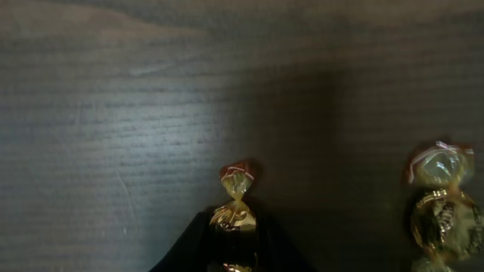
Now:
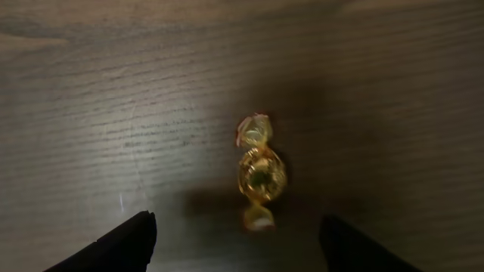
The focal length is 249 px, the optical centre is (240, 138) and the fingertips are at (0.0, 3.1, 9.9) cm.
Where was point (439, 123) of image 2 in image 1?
out of view
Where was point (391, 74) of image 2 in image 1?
out of view
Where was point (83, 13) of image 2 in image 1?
[230, 0]
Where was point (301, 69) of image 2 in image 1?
out of view
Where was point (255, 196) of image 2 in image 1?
[441, 251]
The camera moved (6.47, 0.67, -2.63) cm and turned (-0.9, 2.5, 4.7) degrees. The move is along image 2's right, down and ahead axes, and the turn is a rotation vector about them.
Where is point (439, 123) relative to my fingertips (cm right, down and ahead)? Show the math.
Same point in image 1: out of view, so can't triangulate
Estimated depth ≈ 12.8 cm
Right of the camera = (x − centre x) × depth / focal length = (439 − 240) × 12.8 / 249 = 10.2 cm
Down from the camera = (y − centre y) × depth / focal length = (123 − 138) × 12.8 / 249 = -0.8 cm
From the fingertips = (right, down, depth) − fingertips = (10.2, -0.8, 12.8) − (0.0, 3.1, 9.9) = (10.2, -3.9, 2.9) cm
Would closing now pinch that exact spot? no
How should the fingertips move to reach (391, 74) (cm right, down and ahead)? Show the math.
Same point in image 1: out of view, so can't triangulate
Estimated depth ≈ 12.7 cm
Right of the camera = (x − centre x) × depth / focal length = (391 − 240) × 12.7 / 249 = 7.7 cm
Down from the camera = (y − centre y) × depth / focal length = (74 − 138) × 12.7 / 249 = -3.3 cm
From the fingertips = (right, down, depth) − fingertips = (7.7, -3.3, 12.7) − (0.0, 3.1, 9.9) = (7.7, -6.4, 2.8) cm
Would closing now pinch that exact spot? no
